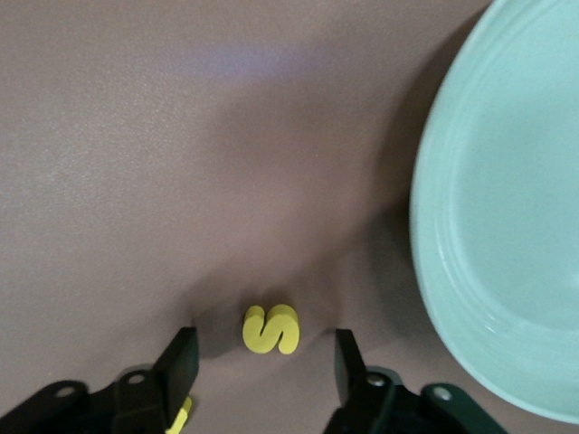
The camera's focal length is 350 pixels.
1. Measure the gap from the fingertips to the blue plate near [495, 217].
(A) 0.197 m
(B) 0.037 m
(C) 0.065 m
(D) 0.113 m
(D) 0.113 m
